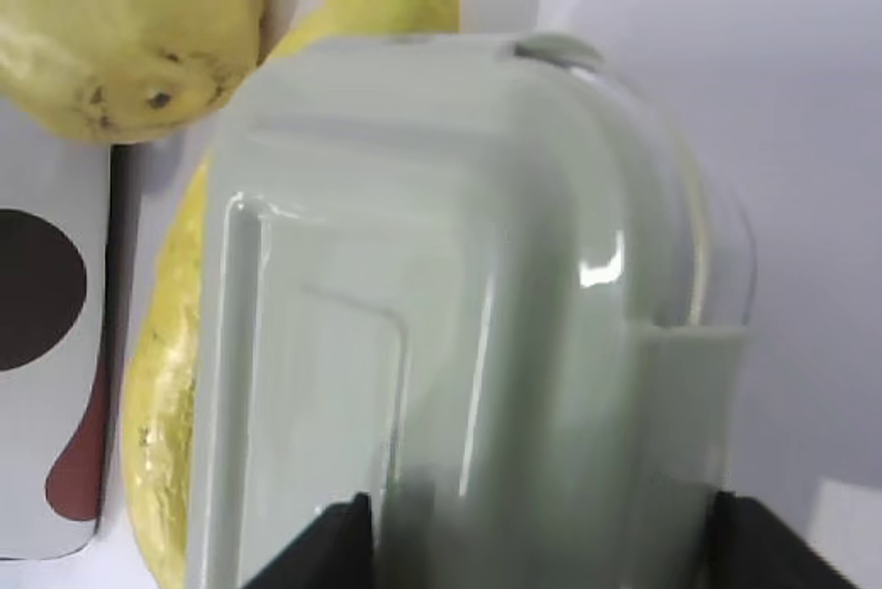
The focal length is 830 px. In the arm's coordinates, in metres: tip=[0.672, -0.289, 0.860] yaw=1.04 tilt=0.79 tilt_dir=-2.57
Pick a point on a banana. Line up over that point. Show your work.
Banana: pixel (161, 442)
Going straight down, the gripper lands at: (538, 551)
Offset right in the image ≈ -0.142 m
Offset up in the image ≈ -0.002 m
Image right, in the arm's axes = (cos(yaw), sin(yaw)) = (cos(1.04), sin(1.04)) = (0.506, 0.862)
Image up, in the arm's axes = (-sin(yaw), cos(yaw)) = (-0.862, 0.506)
Move = offset right × image right + offset up × image up = -0.142 × (0.506, 0.862) + (-0.002) × (-0.862, 0.506) = (-0.070, -0.123) m
Goal = tip + move = (0.672, -0.289) + (-0.070, -0.123) = (0.602, -0.412) m
Distance to move = √((-0.070)² + (-0.123)²) = 0.142 m
Lined up before moving (within 0.02 m)? 0.142 ≥ 0.02, so no
